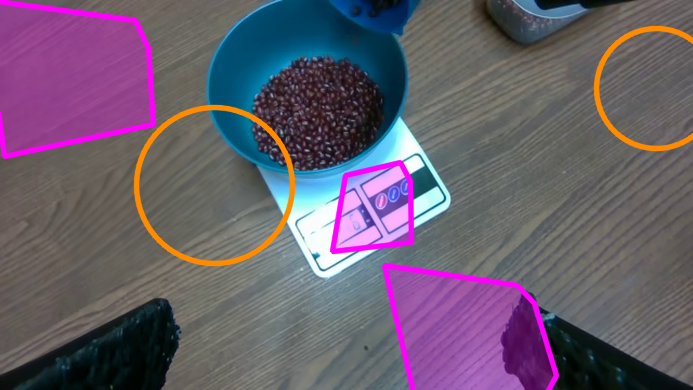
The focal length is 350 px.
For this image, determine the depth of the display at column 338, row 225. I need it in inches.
13.4 inches.
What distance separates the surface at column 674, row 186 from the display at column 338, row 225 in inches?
13.4 inches.
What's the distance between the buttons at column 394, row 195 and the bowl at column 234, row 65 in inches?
7.5 inches.
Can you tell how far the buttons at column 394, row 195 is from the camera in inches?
13.6 inches.
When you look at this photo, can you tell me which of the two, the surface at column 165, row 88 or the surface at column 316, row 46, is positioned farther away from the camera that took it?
The surface at column 165, row 88.
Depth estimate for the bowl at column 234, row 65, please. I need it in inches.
12.5 inches.
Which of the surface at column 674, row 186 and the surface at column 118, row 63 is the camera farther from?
The surface at column 118, row 63.
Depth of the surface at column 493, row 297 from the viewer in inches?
13.1 inches.
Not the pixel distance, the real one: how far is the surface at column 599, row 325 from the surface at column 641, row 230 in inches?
4.1 inches.
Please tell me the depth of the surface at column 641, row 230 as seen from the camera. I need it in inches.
13.4 inches.
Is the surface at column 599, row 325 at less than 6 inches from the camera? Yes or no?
No.
